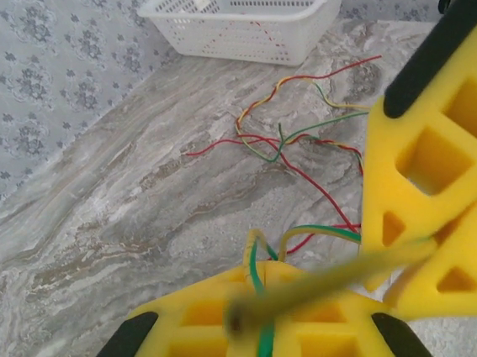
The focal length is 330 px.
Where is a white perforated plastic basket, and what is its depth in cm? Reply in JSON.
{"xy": [251, 27], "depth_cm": 49.9}
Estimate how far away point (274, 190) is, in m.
0.384
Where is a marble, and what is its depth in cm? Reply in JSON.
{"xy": [127, 220], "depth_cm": 39.8}
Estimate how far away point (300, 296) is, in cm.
7.0
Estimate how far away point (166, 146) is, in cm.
48.0
